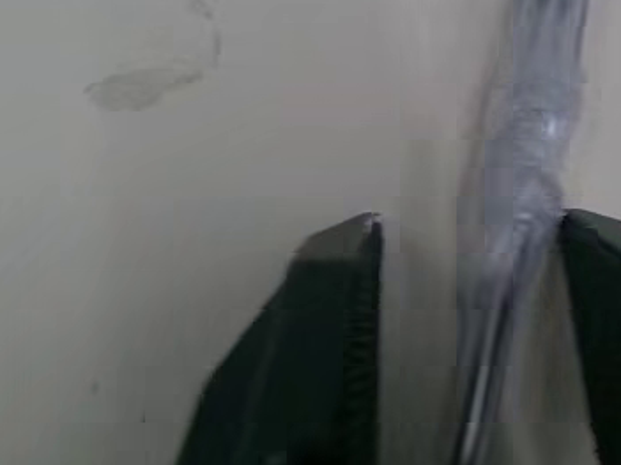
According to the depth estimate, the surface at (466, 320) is nine centimetres from the camera.
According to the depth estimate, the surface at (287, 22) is twelve centimetres from the camera.
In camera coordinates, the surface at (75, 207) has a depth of eleven centimetres.
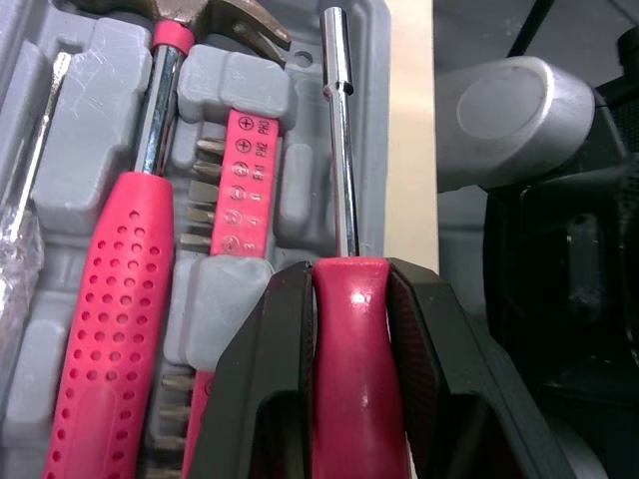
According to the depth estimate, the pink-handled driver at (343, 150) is twelve centimetres from the camera.
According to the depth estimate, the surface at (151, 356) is ten centimetres from the camera.
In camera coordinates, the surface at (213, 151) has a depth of twelve centimetres.
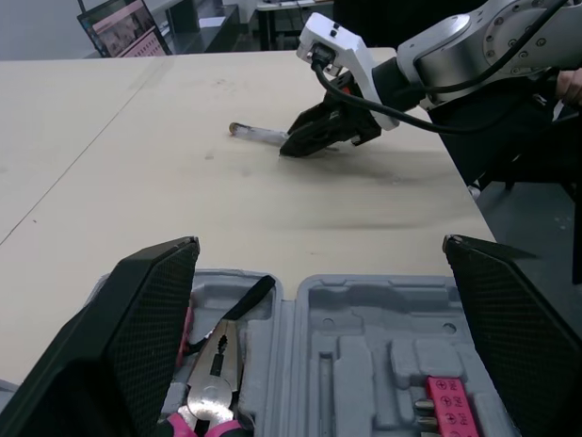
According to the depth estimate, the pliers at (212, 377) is twenty centimetres from the camera.
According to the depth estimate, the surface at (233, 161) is thirty-eight centimetres from the camera.
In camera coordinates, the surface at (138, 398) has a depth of seven centimetres.
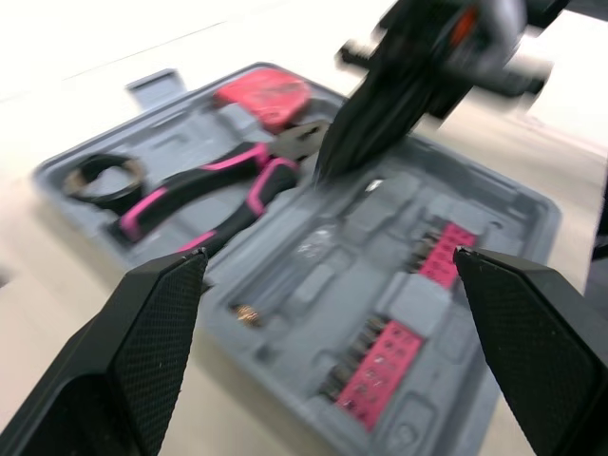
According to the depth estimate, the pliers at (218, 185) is twenty-two centimetres from the camera.
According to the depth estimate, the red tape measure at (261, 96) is twenty-eight centimetres from the camera.
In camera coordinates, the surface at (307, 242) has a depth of nineteen centimetres.
